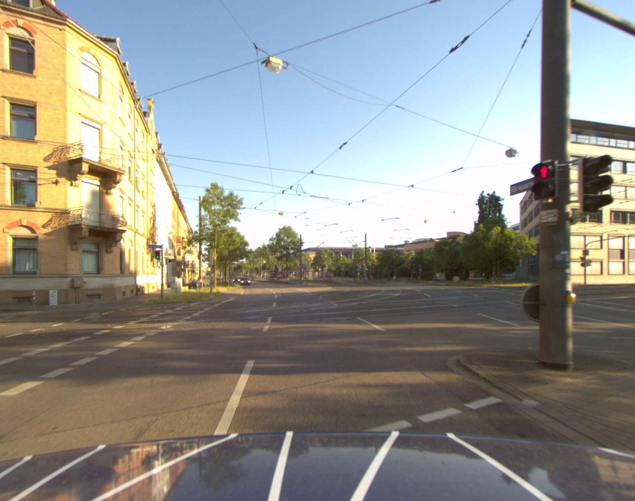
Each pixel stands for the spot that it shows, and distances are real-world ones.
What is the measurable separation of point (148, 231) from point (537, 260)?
3001 cm

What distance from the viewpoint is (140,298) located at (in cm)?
2143

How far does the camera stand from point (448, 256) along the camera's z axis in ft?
209

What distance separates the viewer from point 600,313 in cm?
1475

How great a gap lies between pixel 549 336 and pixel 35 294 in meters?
20.5

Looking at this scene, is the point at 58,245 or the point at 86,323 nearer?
the point at 86,323

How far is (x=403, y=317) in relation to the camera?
13207mm

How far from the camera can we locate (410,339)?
8.29m

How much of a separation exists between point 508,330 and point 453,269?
59322 mm

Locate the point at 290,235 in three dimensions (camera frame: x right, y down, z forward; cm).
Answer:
(-547, -280, 5907)

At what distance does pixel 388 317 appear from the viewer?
1316cm

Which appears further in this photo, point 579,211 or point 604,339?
point 604,339

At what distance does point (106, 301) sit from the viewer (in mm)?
17378

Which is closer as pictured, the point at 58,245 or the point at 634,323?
the point at 634,323

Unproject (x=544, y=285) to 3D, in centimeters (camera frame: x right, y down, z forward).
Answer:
(344, 55, 511)

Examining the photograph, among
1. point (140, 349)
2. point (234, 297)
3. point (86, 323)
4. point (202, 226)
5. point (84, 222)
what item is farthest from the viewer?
point (202, 226)

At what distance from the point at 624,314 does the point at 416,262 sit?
58781mm

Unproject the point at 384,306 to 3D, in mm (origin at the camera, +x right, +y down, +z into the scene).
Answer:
(3755, 3258, 18331)

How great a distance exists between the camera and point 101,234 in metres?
17.4

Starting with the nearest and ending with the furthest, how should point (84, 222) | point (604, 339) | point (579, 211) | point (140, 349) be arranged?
point (579, 211) → point (140, 349) → point (604, 339) → point (84, 222)

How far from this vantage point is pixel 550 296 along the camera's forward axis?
5.04 meters

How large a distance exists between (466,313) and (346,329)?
23.8 feet

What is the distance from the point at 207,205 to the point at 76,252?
1433cm
